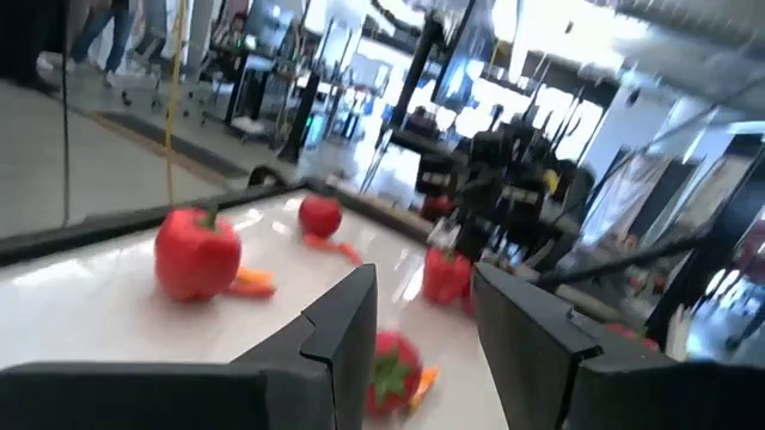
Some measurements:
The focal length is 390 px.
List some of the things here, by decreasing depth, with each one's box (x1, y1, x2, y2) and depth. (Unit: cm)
- red tomato: [299, 196, 342, 239], 58.6 cm
- orange carrot: [304, 234, 337, 251], 58.0 cm
- orange carrot: [237, 268, 274, 284], 43.0 cm
- orange carrot: [227, 281, 276, 299], 41.3 cm
- orange carrot: [409, 367, 439, 412], 38.5 cm
- red bell pepper: [154, 208, 241, 301], 33.6 cm
- desk: [0, 184, 507, 430], 32.9 cm
- red tomato: [366, 331, 422, 414], 30.6 cm

